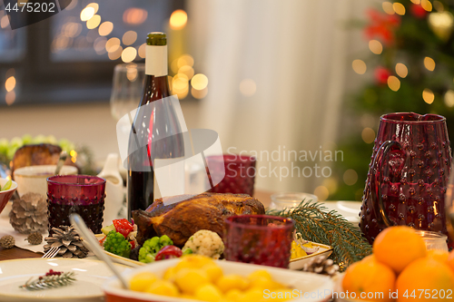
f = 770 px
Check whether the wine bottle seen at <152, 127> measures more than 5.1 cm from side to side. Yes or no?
yes

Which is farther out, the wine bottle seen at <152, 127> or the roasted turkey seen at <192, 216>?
The wine bottle sits farther back.

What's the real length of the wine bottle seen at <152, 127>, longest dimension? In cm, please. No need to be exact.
It measures roughly 31 cm.

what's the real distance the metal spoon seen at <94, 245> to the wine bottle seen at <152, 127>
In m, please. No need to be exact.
~0.51 m

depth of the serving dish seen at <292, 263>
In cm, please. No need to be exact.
It's about 105 cm away.

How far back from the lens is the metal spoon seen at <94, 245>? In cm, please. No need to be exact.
Around 91 cm.

